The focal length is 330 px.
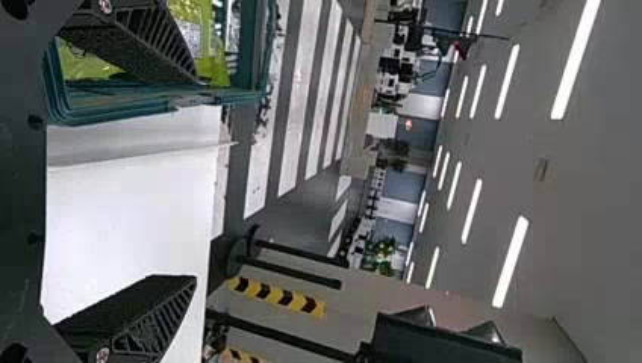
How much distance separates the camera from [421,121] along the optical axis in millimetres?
12634

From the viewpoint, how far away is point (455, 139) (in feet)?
31.449

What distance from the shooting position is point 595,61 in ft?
10.022

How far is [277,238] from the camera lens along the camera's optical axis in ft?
12.050

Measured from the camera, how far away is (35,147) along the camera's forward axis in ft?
0.410

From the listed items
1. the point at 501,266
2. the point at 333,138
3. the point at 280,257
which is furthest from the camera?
the point at 333,138

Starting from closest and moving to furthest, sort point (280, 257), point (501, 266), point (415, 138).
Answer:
point (280, 257)
point (501, 266)
point (415, 138)

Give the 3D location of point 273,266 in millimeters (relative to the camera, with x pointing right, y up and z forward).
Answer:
(-370, -673, 2536)

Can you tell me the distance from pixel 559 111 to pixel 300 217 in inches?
128.10

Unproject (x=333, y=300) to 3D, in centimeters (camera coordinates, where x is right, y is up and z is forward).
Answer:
(10.2, -96.8, 263.3)

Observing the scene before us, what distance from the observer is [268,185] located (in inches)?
120.96

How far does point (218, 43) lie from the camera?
0.417 m

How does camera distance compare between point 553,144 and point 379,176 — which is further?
point 379,176

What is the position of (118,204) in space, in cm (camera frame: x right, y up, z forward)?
(-27.8, -3.4, 44.9)

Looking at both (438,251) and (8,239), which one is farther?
(438,251)

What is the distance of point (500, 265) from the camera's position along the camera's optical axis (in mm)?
4264

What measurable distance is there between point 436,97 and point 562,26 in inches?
338.61

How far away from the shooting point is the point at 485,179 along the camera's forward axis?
5854 millimetres

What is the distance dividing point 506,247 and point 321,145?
9.188 ft

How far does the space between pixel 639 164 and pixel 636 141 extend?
0.628ft

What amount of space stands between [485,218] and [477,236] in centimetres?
35.5

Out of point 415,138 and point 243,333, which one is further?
point 415,138

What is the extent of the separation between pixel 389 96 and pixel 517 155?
18.705ft
